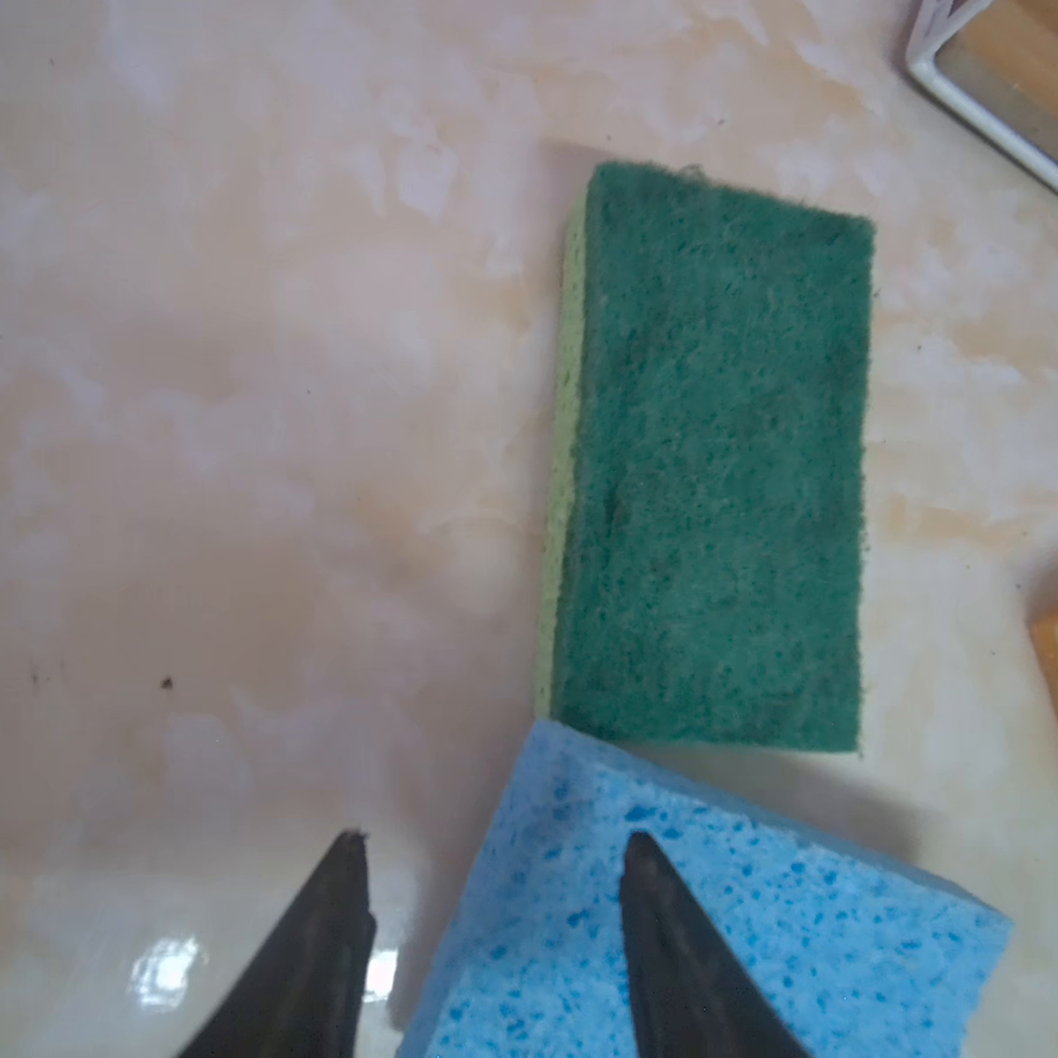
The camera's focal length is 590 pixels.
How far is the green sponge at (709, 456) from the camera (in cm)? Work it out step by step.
Real size ≈ 11.3 cm
Edges: (695, 740), (724, 187)
Size in pixels = √((724 - 695)² + (740 - 187)²) = 554 px
Depth = focal length · real size / size in pixels = 590 · 11.3 / 554 = 12.0 cm
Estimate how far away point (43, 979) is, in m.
0.116
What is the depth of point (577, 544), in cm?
12.2
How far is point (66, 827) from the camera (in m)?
0.118
